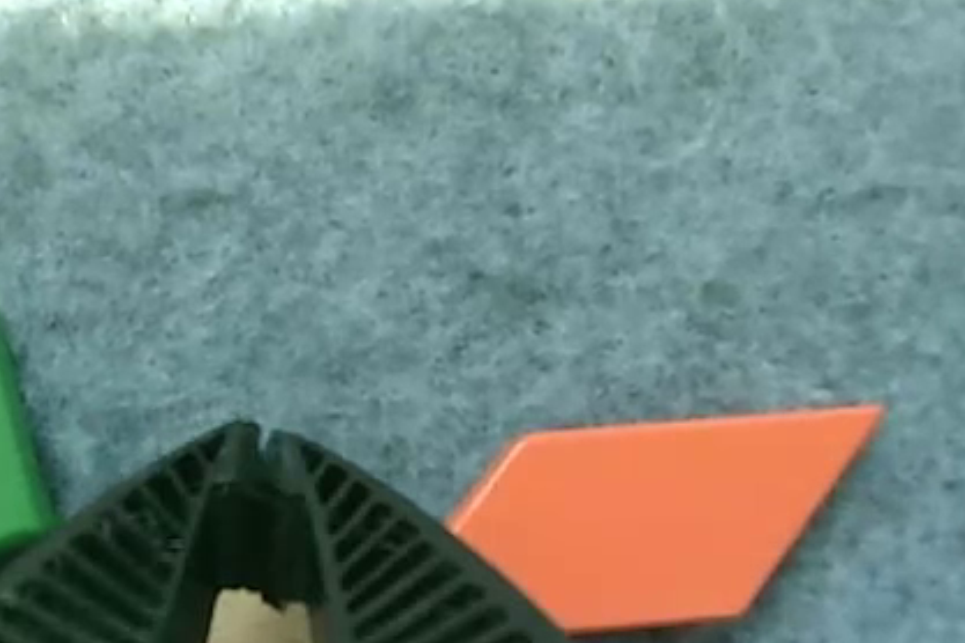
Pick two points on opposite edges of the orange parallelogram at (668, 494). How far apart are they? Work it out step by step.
Real span ≈ 2.5 cm
Edges: (662, 422), (679, 625)
Span in the image = sqrt((679 - 662)^2 + (625 - 422)^2) = 204 px
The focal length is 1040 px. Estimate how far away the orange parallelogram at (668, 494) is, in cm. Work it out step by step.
Distance = focal length * real span / span in the image = 1040 * 2.5 / 204 = 12.7 cm
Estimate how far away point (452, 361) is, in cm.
14.8
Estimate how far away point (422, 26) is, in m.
0.16
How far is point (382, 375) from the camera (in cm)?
14.8
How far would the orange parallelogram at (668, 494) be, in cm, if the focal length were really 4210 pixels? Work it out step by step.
Distance = focal length * real span / span in the image = 4210 * 2.5 / 204 = 51.6 cm
